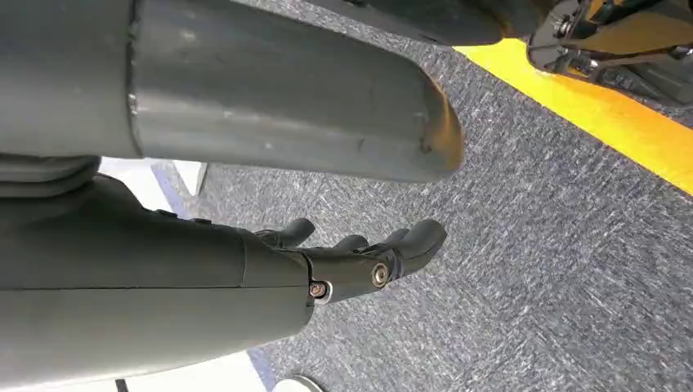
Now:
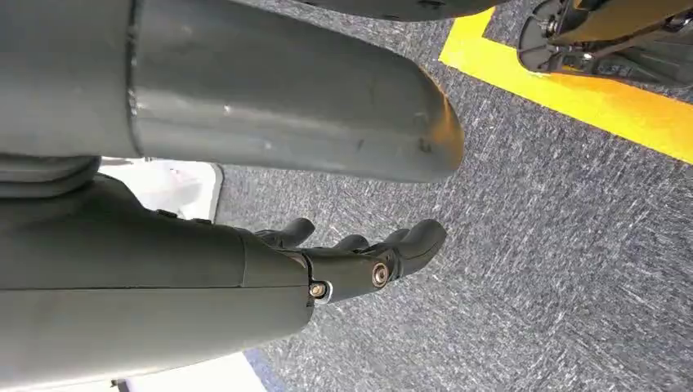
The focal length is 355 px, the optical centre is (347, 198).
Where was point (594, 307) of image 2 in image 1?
[558, 305]
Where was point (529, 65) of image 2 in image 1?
[536, 63]
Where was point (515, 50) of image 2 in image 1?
[525, 44]
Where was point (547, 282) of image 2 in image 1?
[518, 277]
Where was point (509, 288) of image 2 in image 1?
[482, 278]
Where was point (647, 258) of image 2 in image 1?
[614, 266]
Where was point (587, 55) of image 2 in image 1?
[593, 63]
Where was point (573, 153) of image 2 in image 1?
[564, 157]
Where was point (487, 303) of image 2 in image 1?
[460, 289]
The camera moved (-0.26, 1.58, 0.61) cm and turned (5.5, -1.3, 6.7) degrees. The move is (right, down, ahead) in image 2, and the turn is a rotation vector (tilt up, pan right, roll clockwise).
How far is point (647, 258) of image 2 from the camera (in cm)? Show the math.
Match in image 1: (614, 266)
Lens distortion: small
With the camera's turn undone = (614, 266) rotated by (-5.5, 1.3, -6.7) degrees = (641, 270)
Shift in y = 270 - 258 = 12 px
Pixels from centre = 270 - 198 = 72 px
Depth = (focal length × move down - pixels from centre × move ahead) / shift = (355 × 1.58 - 72 × 0.61) / 12 = (560.9 - 43.92) / 12 = 516.98 / 12 = 43.1 cm
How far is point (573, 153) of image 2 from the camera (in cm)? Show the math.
Match in image 1: (564, 157)
Lens distortion: small
With the camera's turn undone = (564, 157) rotated by (-5.5, 1.3, -6.7) degrees = (569, 165)
Shift in y = 165 - 153 = 12 px
Pixels from centre = 165 - 198 = -33 px
Depth = (focal length × move down - pixels from centre × move ahead) / shift = (355 × 1.58 - (-33) × 0.61) / 12 = (560.9 - (-20.13)) / 12 = 581.03 / 12 = 48.4 cm
